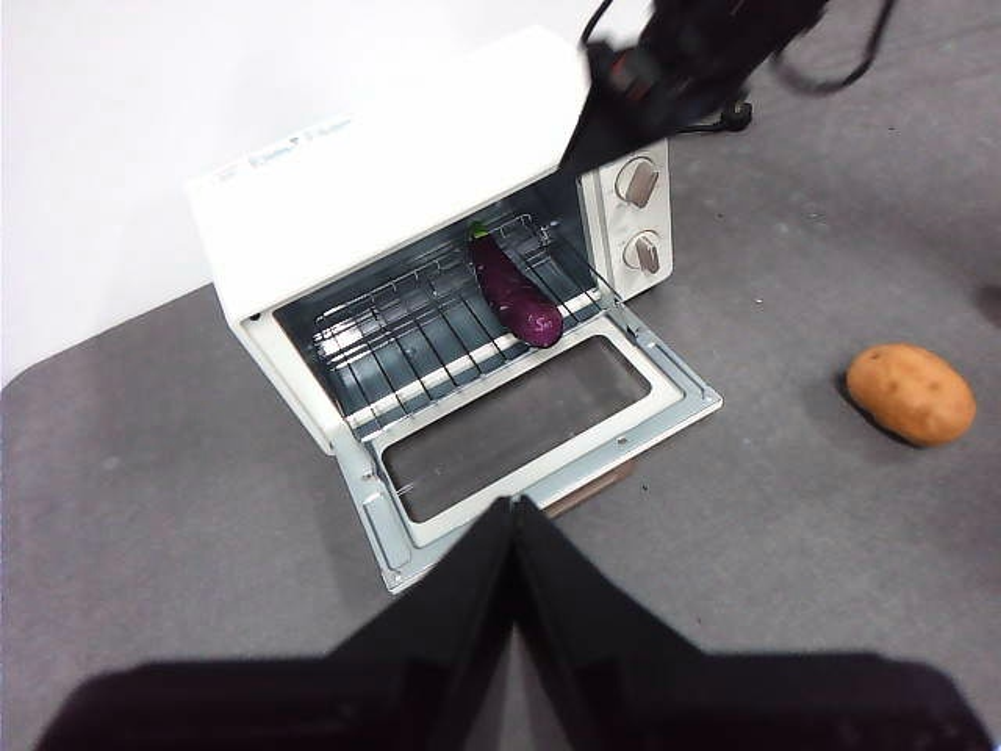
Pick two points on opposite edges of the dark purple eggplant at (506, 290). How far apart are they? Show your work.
Real size ≈ 3.7 cm
Endpoints: (490, 306), (522, 276)
Size in pixels = √((522 - 490)² + (306 - 276)²) = 44 px
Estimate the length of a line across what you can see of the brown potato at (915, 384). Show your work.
Real size ≈ 6.3 cm
Endpoints: (891, 429), (933, 354)
Size in pixels = √((933 - 891)² + (429 - 354)²) = 86 px
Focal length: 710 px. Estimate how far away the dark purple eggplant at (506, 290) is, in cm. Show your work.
Distance = focal length · real size / size in pixels = 710 · 3.7 / 44 = 59.7 cm
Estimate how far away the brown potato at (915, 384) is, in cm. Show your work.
Distance = focal length · real size / size in pixels = 710 · 6.3 / 86 = 52.0 cm
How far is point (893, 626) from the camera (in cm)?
46.9
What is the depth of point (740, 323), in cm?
65.7
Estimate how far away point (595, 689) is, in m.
0.06
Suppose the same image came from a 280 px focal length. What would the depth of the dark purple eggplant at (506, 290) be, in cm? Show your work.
Distance = focal length · real size / size in pixels = 280 · 3.7 / 44 = 23.5 cm
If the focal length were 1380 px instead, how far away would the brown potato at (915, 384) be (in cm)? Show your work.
Distance = focal length · real size / size in pixels = 1380 · 6.3 / 86 = 101.1 cm
